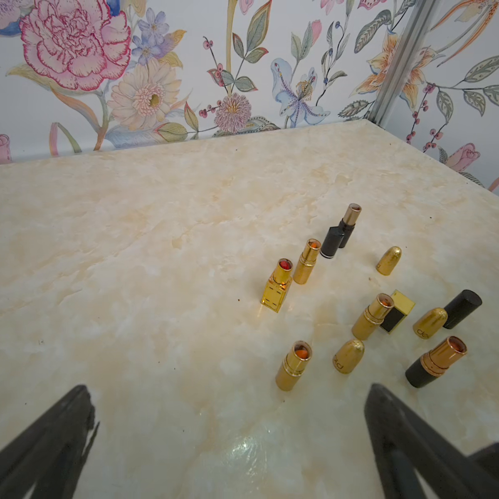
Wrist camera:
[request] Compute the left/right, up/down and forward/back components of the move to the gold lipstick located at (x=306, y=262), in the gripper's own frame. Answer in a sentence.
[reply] Shift 3.6 inches right, 3.3 inches down and 8.9 inches forward.
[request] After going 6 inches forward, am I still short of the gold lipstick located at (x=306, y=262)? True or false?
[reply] True.
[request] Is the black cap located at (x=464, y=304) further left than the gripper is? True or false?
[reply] False.
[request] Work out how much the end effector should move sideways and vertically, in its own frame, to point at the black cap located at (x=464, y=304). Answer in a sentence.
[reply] Aligning the claw with the black cap located at (x=464, y=304) in the gripper's frame takes 10.3 inches right and 4.3 inches down.
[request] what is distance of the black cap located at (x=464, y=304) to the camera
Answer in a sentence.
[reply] It's about 12.2 inches away.
